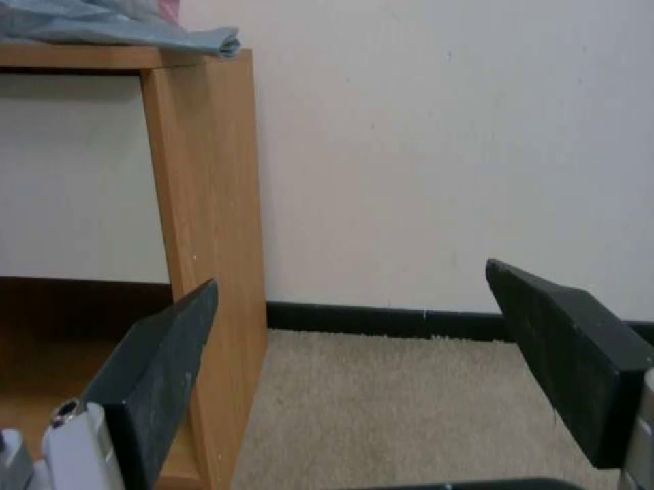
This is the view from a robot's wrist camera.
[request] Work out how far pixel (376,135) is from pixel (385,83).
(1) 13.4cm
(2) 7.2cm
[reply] 2
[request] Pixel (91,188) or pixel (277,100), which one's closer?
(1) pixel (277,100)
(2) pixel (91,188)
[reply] 2
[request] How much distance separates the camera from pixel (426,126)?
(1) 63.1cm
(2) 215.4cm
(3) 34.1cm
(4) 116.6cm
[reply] 1
